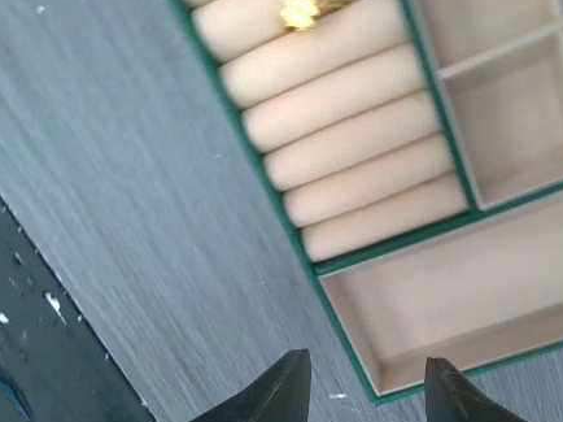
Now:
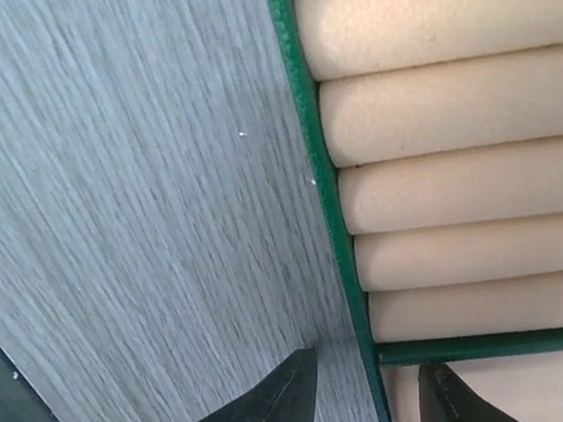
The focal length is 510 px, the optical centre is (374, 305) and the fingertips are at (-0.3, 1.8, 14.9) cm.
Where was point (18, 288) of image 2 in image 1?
[106, 285]
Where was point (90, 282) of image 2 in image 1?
[146, 272]
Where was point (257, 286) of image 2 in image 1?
[245, 253]
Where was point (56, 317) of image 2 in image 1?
[129, 303]
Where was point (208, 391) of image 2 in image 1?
[229, 346]
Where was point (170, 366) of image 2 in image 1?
[202, 329]
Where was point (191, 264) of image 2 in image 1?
[203, 246]
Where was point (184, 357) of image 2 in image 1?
[210, 319]
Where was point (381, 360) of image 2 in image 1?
[318, 272]
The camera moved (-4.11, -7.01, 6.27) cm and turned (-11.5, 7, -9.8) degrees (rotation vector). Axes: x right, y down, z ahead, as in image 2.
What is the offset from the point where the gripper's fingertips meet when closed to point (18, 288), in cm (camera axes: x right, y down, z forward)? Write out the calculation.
Match in image 1: (106, 285)
Lens distortion: small
Corrected for the turn = (106, 285) rotated by (11.5, -7, 9.8) degrees = (25, 117)
Parallax in y = 117 − 288 = -171 px
Pixels from centre = 117 − 305 = -188 px
Depth = (focal length × move down − pixels from centre × move ahead) / parallax = (510 × (-7.01) − (-188) × 6.27) / (-171) = (-3575.1 − (-1178.76)) / (-171) = -2396.34 / (-171) = 14.0 cm
Right of the camera = (x − centre x) × depth / focal length = (18 − 374) × 14.0 / 510 = -9.8 cm
Down from the camera = (y − centre y) × depth / focal length = (288 − 305) × 14.0 / 510 = -0.5 cm
Offset = (right, down, depth) − fingertips = (-9.8, -0.5, 14.0) − (-0.3, 1.8, 14.9) = (-9.5, -2.3, -0.9) cm
Would closing now pinch that exact spot? no
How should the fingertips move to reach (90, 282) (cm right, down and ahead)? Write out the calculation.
Match in image 1: (146, 272)
Lens distortion: small
Corrected for the turn = (146, 272) rotated by (11.5, -7, 9.8) degrees = (74, 112)
Parallax in y = 112 − 282 = -170 px
Pixels from centre = 112 − 305 = -193 px
Depth = (focal length × move down − pixels from centre × move ahead) / parallax = (510 × (-7.01) − (-193) × 6.27) / (-170) = (-3575.1 − (-1210.11)) / (-170) = -2364.99 / (-170) = 13.9 cm
Right of the camera = (x − centre x) × depth / focal length = (90 − 374) × 13.9 / 510 = -7.7 cm
Down from the camera = (y − centre y) × depth / focal length = (282 − 305) × 13.9 / 510 = -0.6 cm
Offset = (right, down, depth) − fingertips = (-7.7, -0.6, 13.9) − (-0.3, 1.8, 14.9) = (-7.4, -2.4, -1.0) cm
Would closing now pinch that exact spot? no
